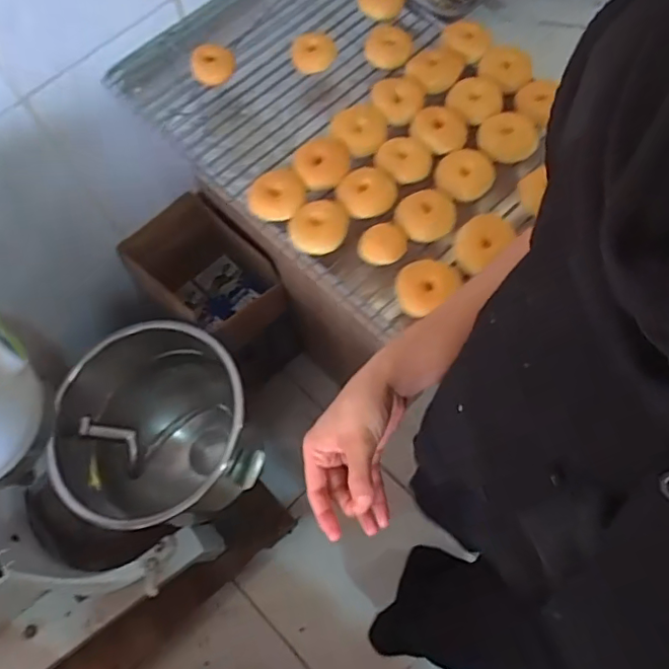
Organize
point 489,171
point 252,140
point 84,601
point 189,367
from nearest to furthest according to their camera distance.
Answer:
1. point 489,171
2. point 252,140
3. point 84,601
4. point 189,367

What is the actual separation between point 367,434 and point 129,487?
85.4 cm

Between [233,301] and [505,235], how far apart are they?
0.765 meters

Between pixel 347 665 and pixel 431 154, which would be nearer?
pixel 431 154

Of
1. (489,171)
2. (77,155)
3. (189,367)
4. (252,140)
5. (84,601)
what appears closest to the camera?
(489,171)

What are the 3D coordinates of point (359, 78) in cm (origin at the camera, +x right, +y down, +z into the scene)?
(3.4, -35.5, 81.6)

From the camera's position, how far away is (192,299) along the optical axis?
4.301 ft

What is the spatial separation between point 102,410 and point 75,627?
39.3cm

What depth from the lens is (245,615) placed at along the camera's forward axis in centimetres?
127.8

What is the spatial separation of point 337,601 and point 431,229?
94.7 centimetres

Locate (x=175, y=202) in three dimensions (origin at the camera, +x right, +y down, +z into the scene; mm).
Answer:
(-301, -251, 1116)

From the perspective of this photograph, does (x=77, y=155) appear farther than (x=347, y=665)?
No

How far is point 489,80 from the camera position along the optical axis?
0.764m

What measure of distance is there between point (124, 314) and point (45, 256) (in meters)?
0.236

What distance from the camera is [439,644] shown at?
0.823 m

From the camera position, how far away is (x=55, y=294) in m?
1.059

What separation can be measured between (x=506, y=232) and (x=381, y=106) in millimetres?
242

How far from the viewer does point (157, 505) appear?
1.154 meters

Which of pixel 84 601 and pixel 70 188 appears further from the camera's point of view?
pixel 84 601

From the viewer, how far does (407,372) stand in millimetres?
447

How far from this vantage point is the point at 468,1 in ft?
2.855

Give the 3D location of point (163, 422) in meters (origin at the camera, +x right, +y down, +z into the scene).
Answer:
(-0.362, 0.186, 1.245)

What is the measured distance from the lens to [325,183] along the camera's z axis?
2.408 feet
